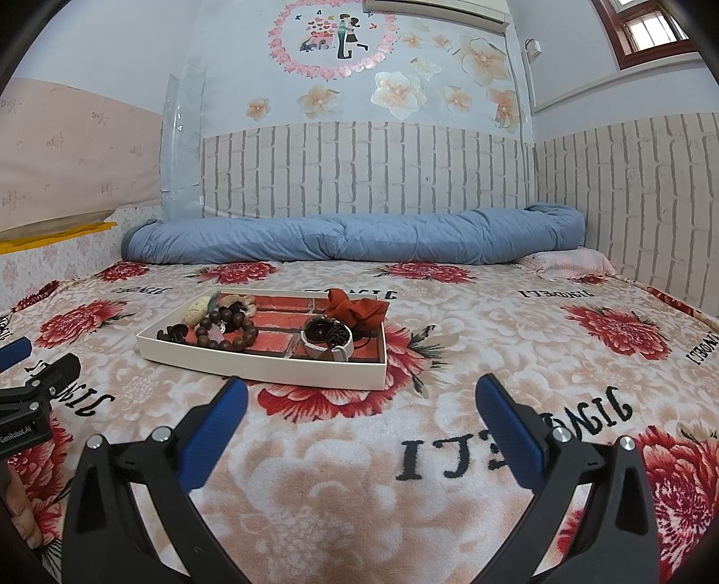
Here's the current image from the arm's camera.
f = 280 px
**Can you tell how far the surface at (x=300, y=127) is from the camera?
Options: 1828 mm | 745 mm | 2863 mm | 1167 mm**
1167 mm

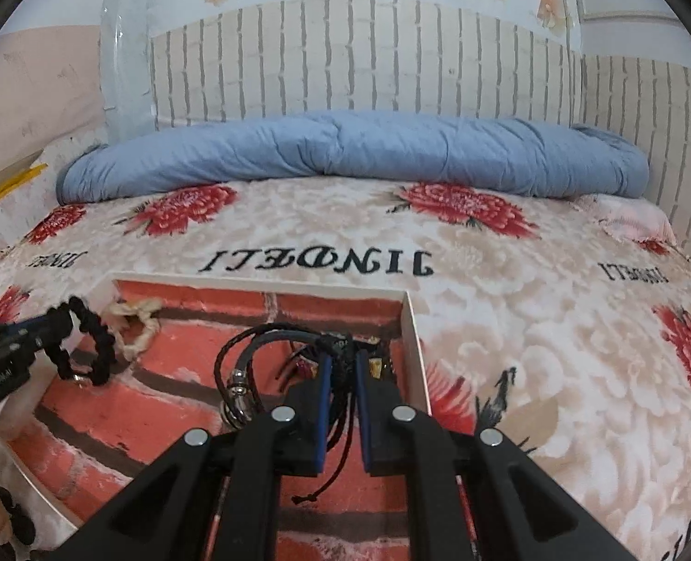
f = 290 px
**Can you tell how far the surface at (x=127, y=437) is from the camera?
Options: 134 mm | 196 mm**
134 mm

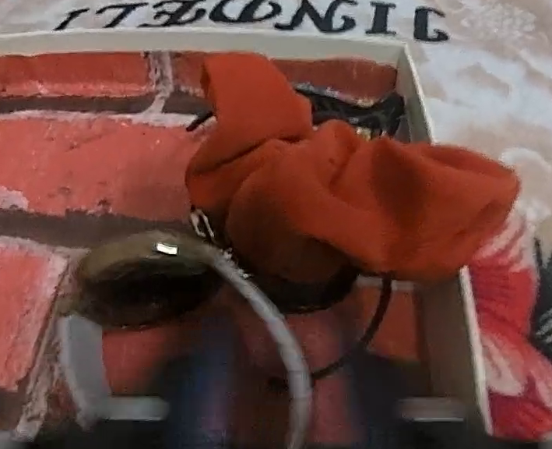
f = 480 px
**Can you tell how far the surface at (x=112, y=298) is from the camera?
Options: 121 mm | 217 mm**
121 mm

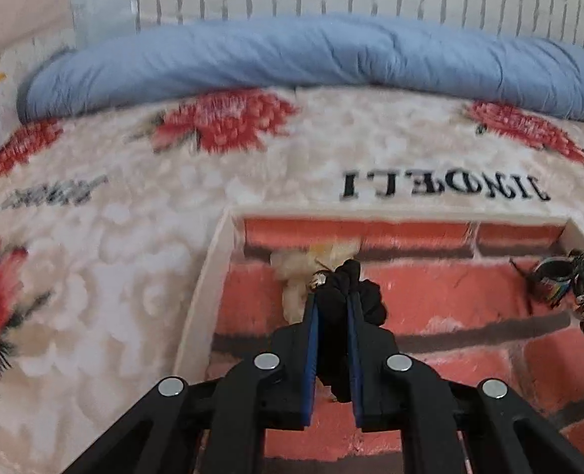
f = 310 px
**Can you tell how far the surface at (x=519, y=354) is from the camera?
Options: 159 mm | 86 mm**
159 mm

